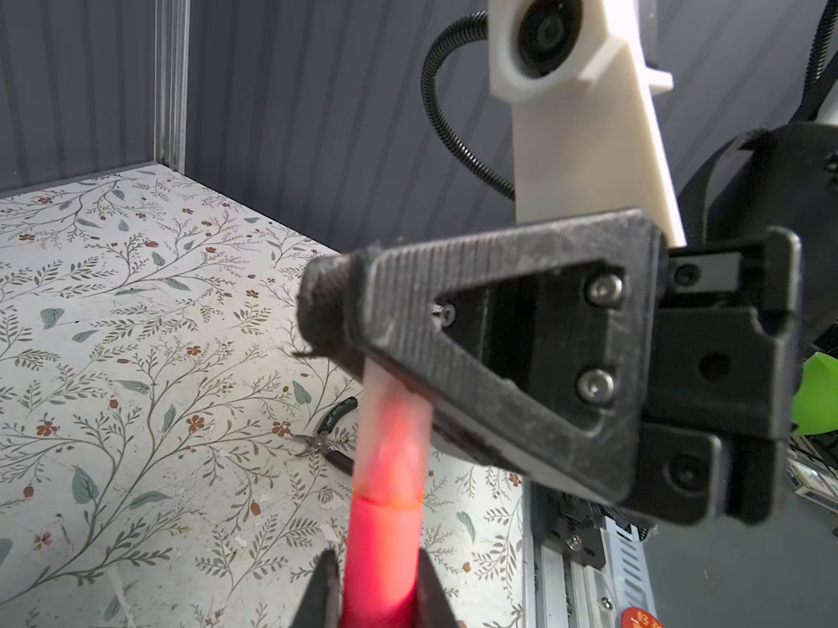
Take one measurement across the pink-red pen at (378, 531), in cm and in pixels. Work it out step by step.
Real size ≈ 1.3 cm
Edges: (348, 529), (422, 535)
Size in pixels = sqrt((422 - 348)^2 + (535 - 529)^2) = 74 px
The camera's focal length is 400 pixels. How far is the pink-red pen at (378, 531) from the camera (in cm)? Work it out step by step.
Depth = focal length * real size / size in pixels = 400 * 1.3 / 74 = 7.0 cm
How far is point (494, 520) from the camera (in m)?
0.380
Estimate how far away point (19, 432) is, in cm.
29.8
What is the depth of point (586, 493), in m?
0.091
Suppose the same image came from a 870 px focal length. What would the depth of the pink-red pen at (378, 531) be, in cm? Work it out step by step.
Depth = focal length * real size / size in pixels = 870 * 1.3 / 74 = 15.3 cm
